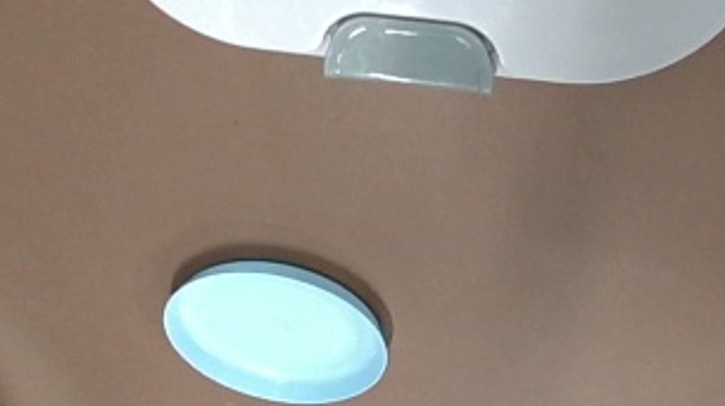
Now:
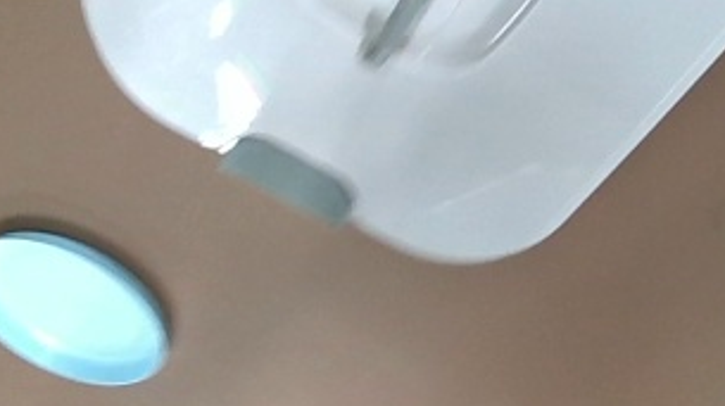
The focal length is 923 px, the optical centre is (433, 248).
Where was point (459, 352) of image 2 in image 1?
[700, 227]
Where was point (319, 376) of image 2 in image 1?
[555, 312]
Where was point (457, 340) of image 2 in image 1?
[692, 214]
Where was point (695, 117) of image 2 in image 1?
out of view
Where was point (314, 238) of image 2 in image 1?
[489, 157]
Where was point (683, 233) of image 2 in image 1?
out of view
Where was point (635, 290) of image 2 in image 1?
out of view
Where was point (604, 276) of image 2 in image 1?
out of view
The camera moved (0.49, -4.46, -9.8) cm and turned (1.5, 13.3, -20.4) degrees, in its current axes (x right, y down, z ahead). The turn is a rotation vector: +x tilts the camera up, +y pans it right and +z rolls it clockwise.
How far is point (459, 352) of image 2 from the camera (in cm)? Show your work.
In image 1: (700, 227)
Lens distortion: small
Without the rotation = (700, 227) rotated by (-1.5, -13.3, 20.4) degrees = (470, 305)
Parallax in y = 305 - 352 = -47 px
Pixels from centre = 305 - 248 = 57 px
Depth = (focal length * move down - pixels from centre * move ahead) / parallax = (923 * (-4.46) - 57 * (-9.8)) / (-47) = (-4116.58 - (-558.6)) / (-47) = -3557.98 / (-47) = 75.7 cm
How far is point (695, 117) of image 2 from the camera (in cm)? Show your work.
In image 1: out of view, so can't triangulate
Estimated depth ≈ 54.9 cm
